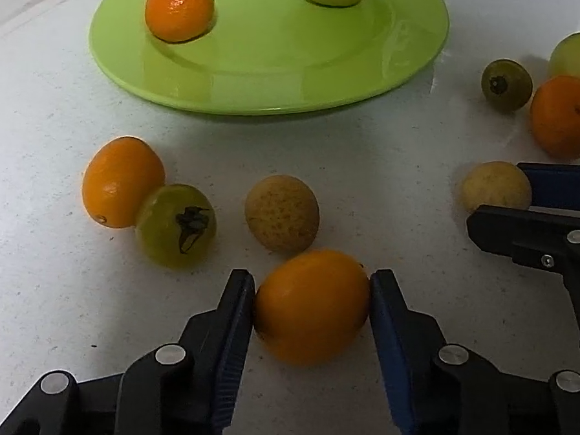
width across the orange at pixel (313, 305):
3.5cm
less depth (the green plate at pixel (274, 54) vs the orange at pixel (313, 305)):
the orange
